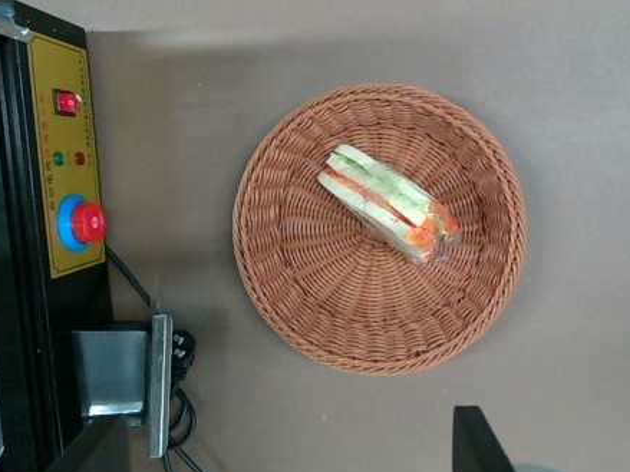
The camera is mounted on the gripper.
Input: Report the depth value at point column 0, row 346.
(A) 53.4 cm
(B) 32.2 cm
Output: A
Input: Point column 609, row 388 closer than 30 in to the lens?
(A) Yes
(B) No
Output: A
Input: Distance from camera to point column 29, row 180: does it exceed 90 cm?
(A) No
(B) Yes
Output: A
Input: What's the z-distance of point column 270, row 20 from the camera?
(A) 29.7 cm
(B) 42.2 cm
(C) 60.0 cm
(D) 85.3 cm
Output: C
